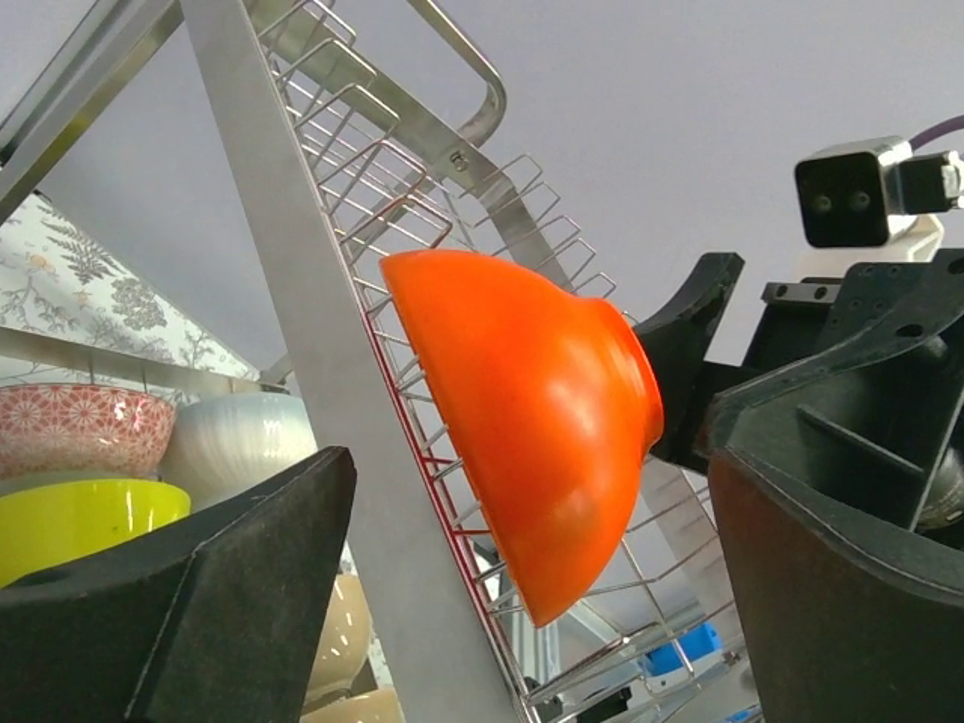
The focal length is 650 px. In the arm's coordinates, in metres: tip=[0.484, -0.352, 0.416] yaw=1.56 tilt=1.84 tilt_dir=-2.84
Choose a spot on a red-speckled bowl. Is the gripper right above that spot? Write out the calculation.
Red-speckled bowl: pixel (36, 433)
Where the gripper would land: (495, 478)
Error right in the picture ≈ -0.103 m
Error up in the picture ≈ 0.168 m
Picture right, in the arm's axes = (cos(yaw), sin(yaw)) = (cos(1.56), sin(1.56)) = (0.011, 1.000)
Picture up, in the arm's axes = (-sin(yaw), cos(yaw)) = (-1.000, 0.011)
Move = error right · picture right + error up · picture up = -0.103 · (0.011, 1.000) + 0.168 · (-1.000, 0.011) = (-0.169, -0.101) m
New position = tip + move = (0.484, -0.352) + (-0.169, -0.101) = (0.315, -0.453) m
Distance to move = √((-0.169)² + (-0.101)²) = 0.197 m
Lined up (within 0.02 m)? 0.197 ≥ 0.02, so no
